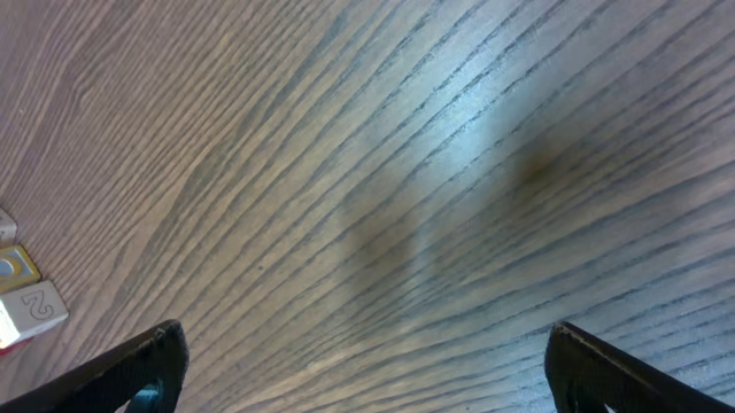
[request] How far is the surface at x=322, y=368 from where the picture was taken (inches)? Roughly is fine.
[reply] Close to 7 in.
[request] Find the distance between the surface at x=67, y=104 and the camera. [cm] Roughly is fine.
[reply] Maybe 22 cm.
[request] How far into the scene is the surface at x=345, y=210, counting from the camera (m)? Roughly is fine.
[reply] Estimated at 0.17 m.
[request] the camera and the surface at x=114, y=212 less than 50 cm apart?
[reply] Yes
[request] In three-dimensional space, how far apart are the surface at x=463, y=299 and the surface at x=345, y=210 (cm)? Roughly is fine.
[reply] About 6 cm apart.
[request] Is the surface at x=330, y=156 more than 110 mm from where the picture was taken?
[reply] Yes
